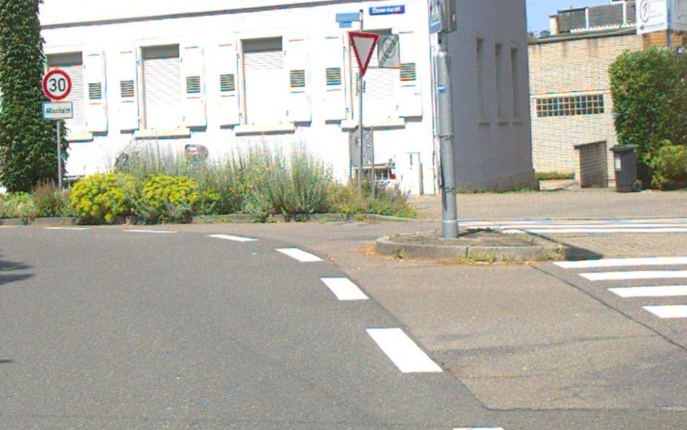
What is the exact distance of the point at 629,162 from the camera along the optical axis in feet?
88.8

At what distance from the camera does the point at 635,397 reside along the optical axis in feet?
23.5

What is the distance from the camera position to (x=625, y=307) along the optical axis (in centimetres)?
998

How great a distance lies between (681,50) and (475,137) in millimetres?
5962

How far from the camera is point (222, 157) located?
24763mm

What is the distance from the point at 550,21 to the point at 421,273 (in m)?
49.6

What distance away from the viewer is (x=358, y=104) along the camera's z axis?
29.2m

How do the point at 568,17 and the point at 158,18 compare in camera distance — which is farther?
the point at 568,17

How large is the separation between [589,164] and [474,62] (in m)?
17.5

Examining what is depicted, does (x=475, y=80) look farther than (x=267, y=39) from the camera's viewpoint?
Yes

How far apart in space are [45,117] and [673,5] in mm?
13325

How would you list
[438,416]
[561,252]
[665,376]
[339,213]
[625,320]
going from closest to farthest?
[438,416]
[665,376]
[625,320]
[561,252]
[339,213]

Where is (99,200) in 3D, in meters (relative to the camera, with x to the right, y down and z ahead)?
(-4.45, -0.24, 23.26)

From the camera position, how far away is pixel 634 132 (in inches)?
1083

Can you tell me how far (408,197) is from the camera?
23.7 meters

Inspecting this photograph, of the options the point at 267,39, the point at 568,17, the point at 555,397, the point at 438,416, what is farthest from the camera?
the point at 568,17

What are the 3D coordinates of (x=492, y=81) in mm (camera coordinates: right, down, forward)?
(3866, -3331, 34034)

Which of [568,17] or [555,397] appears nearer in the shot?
[555,397]

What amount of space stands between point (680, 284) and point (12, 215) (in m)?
17.0

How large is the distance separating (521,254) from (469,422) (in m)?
6.94

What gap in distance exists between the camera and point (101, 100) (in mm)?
30730

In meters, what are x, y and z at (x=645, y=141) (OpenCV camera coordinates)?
(6.23, -1.48, 27.48)

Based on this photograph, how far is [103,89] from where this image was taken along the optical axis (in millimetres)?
30648
